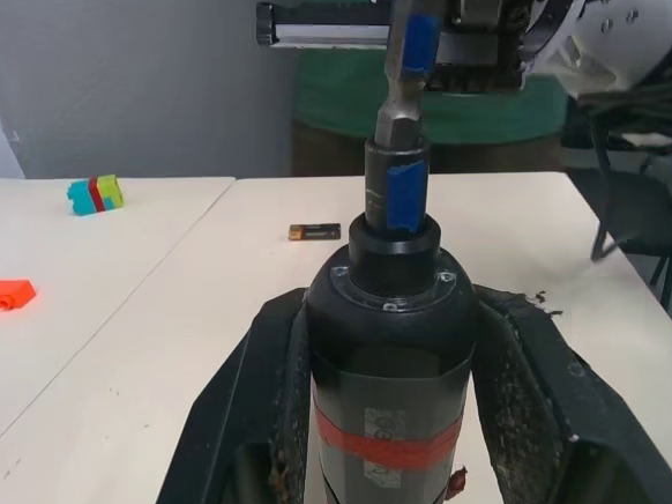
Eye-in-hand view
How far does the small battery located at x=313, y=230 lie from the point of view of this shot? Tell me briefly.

Depth: 44.4cm.

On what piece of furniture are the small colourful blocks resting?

On a white table.

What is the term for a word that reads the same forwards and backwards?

Such a word is called a palindrome.

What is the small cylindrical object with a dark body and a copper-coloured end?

It is a small cylindrical battery.

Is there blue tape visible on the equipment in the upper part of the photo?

Yes, there is.

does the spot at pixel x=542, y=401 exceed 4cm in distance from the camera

Yes.

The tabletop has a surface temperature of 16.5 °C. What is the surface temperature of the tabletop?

The surface temperature of the tabletop is 16.5 °C.

